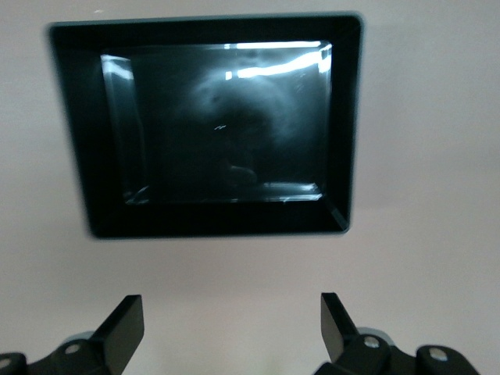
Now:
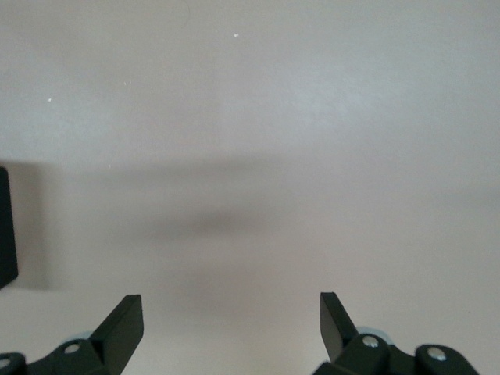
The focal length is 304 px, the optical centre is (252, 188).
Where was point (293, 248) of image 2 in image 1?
[192, 255]
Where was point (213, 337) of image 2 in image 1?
hidden
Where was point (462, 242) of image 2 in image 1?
[370, 240]
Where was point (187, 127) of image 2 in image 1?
[53, 126]
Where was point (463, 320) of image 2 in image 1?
[374, 316]
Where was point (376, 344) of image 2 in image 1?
on the gripper
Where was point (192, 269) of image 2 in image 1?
[86, 280]
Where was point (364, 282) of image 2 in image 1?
[271, 285]
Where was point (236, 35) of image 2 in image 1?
[91, 11]
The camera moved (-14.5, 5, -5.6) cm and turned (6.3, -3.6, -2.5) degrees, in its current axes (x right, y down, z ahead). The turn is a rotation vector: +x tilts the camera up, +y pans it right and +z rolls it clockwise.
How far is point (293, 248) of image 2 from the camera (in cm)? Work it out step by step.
Same point in image 1: (192, 255)
Lens distortion: small
With the camera's turn undone = (192, 255) rotated by (-6.3, 3.6, 2.5) degrees = (206, 288)
Parallax in x = 206 - 293 = -87 px
Pixels from centre = 206 - 252 = -46 px
Depth = (focal length × move right - pixels from centre × move ahead) / parallax = (304 × (-14.5) - (-46) × (-5.6)) / (-87) = (-4408 - 257.6) / (-87) = -4665.6 / (-87) = 53.6 cm
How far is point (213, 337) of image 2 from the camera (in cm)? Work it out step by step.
Same point in image 1: hidden, so can't triangulate
Estimated depth ≈ 58.7 cm
